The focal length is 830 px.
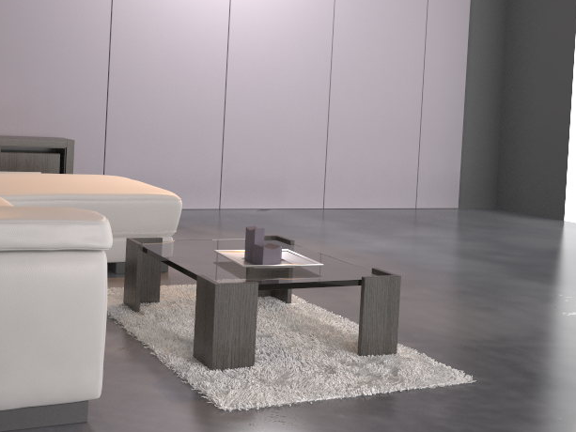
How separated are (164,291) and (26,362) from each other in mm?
1624

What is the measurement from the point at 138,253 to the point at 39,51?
3.33 meters

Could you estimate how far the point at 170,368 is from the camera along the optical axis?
266 cm

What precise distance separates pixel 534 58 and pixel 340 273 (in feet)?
18.3

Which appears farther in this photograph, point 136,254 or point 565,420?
point 136,254

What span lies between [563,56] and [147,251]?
5498 millimetres

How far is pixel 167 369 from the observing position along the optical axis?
2650 mm

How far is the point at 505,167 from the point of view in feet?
27.0

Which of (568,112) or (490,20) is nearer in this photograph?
(568,112)

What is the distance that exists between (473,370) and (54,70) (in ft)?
14.1

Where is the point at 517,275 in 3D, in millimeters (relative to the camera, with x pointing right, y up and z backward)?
(1251, -319, -4701)

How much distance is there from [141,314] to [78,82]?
133 inches

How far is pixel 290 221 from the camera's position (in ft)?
21.1

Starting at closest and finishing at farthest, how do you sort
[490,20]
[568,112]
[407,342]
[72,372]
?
[72,372] < [407,342] < [568,112] < [490,20]

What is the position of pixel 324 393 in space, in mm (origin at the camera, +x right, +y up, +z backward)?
(103, -511, -2479)

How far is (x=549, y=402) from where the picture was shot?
260 centimetres

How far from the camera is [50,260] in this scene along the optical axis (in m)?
2.05

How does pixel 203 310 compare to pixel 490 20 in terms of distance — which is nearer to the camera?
pixel 203 310

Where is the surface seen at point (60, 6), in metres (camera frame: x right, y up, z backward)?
(-1.70, 1.57, -6.04)

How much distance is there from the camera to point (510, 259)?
5235mm

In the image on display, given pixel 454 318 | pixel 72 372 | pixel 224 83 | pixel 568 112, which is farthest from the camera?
pixel 568 112

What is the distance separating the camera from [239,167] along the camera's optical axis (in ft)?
22.7

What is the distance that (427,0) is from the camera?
7621 mm
